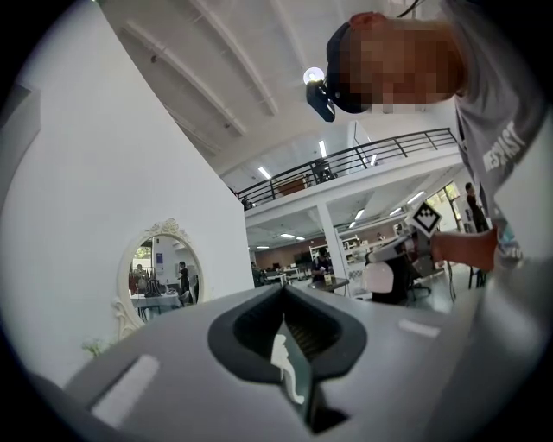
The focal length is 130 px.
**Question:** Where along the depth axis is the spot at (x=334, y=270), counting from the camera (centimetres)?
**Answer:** 262.1 centimetres, roughly.

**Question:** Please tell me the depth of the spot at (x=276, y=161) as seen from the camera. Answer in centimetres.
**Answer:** I'd estimate 519.6 centimetres.

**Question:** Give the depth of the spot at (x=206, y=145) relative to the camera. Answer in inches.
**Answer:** About 166.9 inches from the camera.

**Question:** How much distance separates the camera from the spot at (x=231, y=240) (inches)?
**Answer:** I'd say 48.6 inches.

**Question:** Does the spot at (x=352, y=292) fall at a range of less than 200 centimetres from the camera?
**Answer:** no

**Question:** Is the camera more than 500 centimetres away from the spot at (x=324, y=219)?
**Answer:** no

